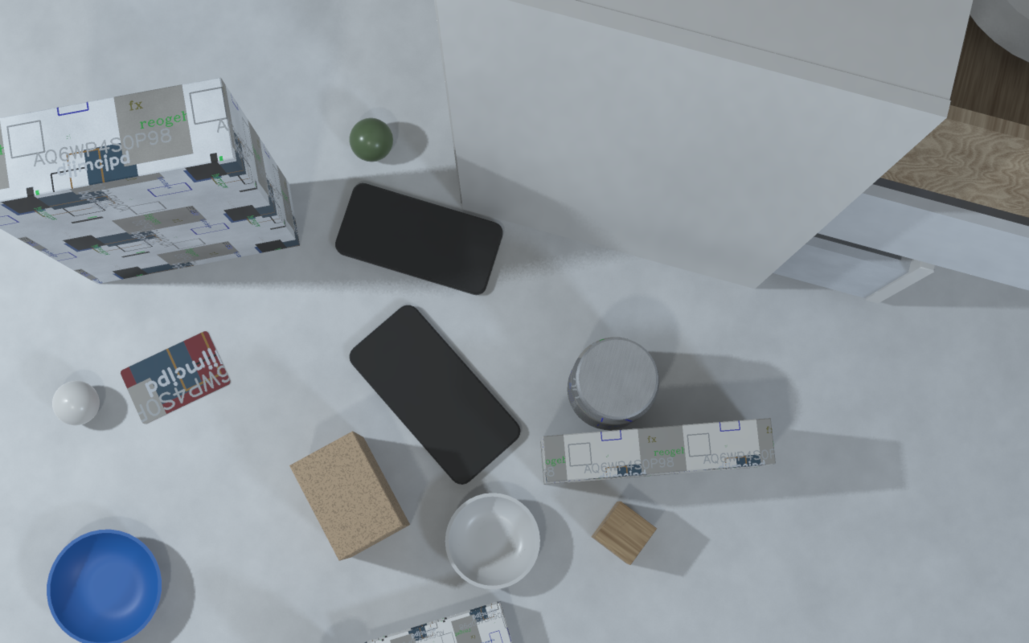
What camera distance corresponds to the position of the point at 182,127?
2.872 ft

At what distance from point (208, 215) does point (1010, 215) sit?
62.9 centimetres

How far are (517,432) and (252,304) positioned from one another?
0.878 feet

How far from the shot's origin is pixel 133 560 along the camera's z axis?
3.637 feet

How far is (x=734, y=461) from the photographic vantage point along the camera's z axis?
1.04 metres

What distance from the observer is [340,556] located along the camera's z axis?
1032 mm

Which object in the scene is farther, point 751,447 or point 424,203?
point 424,203

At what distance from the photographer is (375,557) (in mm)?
1116

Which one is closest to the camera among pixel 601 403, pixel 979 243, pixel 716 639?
pixel 979 243

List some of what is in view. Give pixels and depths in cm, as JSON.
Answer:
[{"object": "bowl", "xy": [492, 541], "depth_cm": 111.5}, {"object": "phone", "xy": [419, 239], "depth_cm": 115.1}]

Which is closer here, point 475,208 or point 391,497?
point 391,497

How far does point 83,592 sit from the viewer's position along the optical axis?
3.626 ft

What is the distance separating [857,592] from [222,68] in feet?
2.46

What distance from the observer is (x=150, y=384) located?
1.14m

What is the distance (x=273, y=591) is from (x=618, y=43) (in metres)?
0.64

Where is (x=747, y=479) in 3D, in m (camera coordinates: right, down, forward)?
(0.208, 0.141, 1.130)

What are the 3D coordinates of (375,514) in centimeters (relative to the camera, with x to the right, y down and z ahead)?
(-11.4, 15.8, 103.7)

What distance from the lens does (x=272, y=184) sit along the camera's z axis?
105.0 cm
